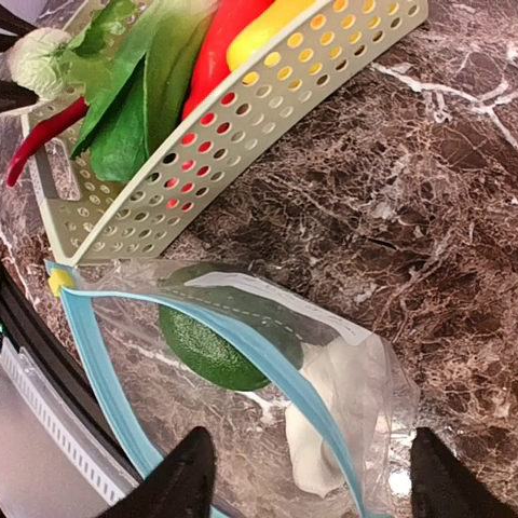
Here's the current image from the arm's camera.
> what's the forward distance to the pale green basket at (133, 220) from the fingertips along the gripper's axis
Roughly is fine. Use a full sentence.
Counting only the direction the gripper points, the pale green basket is ahead of the jaw tips by 13 cm.
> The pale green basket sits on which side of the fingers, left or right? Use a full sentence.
In the photo, the pale green basket is found to the left of the gripper.
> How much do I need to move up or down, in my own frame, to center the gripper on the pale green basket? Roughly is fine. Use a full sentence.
In the gripper frame, the vertical correction needed to align with the pale green basket is 2 cm up.
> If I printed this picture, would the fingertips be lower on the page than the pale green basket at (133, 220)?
Yes.
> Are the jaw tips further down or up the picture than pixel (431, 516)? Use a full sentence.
The jaw tips are further up in the picture.
